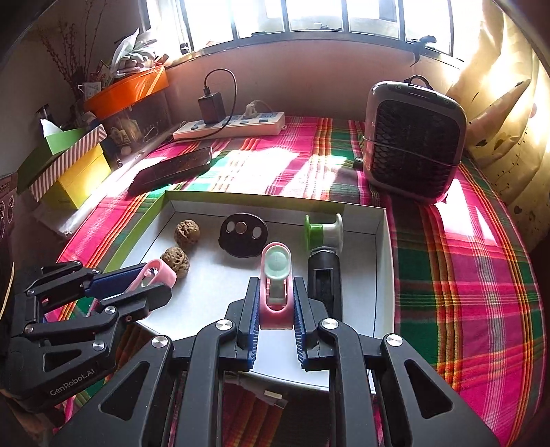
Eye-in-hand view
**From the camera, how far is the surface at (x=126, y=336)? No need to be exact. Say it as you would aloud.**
fifteen centimetres

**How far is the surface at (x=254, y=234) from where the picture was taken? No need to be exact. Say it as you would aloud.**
nineteen centimetres

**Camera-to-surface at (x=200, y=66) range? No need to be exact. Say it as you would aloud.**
forty-three centimetres

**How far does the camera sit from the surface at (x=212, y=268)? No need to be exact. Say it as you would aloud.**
nineteen centimetres

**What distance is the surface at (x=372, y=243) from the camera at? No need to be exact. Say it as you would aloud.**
eighteen centimetres

